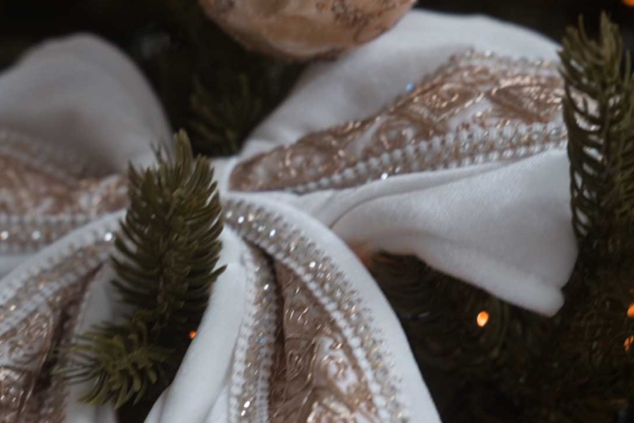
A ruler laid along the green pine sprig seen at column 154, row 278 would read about 10 cm.
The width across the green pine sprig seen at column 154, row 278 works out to 4 cm.
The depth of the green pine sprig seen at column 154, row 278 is 49 cm.
